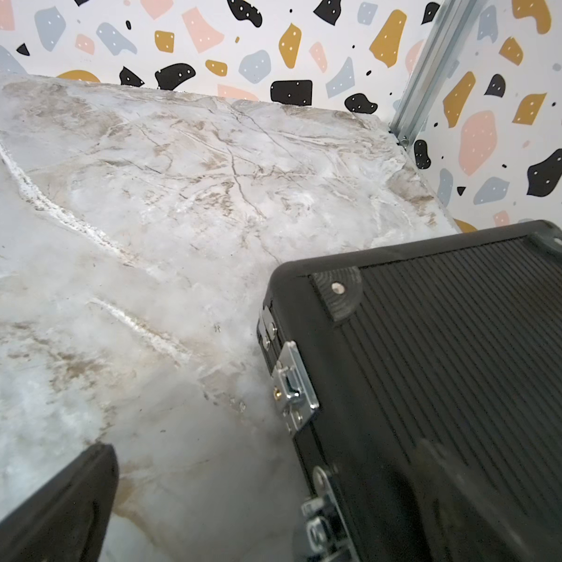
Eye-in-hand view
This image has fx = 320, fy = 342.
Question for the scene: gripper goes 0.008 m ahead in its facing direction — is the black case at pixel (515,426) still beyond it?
yep
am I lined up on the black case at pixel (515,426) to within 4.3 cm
nope
